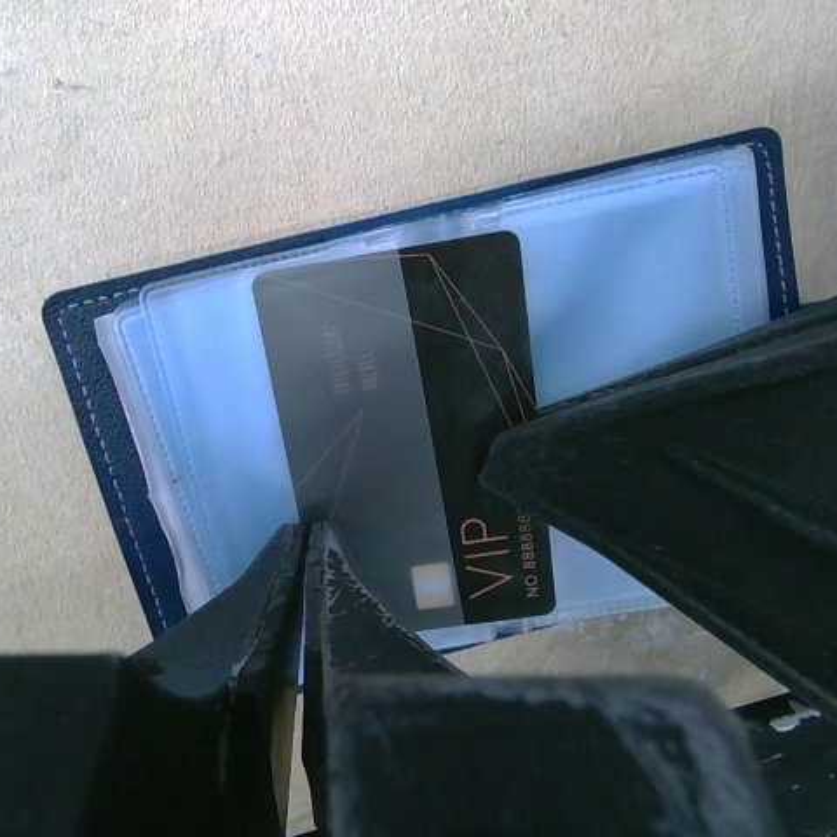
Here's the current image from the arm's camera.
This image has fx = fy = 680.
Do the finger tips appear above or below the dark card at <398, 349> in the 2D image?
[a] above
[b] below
b
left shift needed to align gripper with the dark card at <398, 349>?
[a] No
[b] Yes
a
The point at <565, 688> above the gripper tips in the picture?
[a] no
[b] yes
a
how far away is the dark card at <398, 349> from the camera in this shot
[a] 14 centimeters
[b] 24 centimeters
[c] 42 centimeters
a
